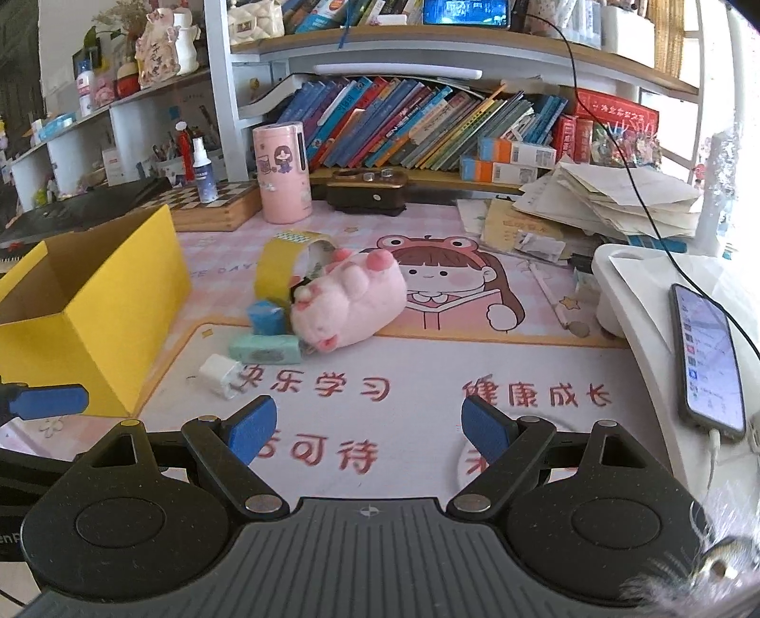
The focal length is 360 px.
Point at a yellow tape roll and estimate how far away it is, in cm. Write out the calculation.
Position in the image: (280, 254)
Opposite edges: (278, 304), (306, 231)
Size in pixels = √((306 - 278)² + (304 - 231)²) = 78 px
Actual size ≈ 7.3 cm
Depth = focal length × actual size / size in pixels = 360 × 7.3 / 78 = 33.7 cm
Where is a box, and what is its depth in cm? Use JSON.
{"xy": [90, 303], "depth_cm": 21.8}
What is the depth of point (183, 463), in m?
0.075
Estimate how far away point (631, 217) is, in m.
0.353
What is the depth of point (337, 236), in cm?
52.0
